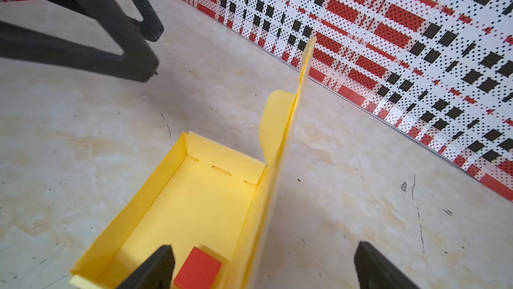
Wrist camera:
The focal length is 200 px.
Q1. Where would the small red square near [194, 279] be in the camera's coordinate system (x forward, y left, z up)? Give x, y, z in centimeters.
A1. [17.4, 5.7, -11.0]

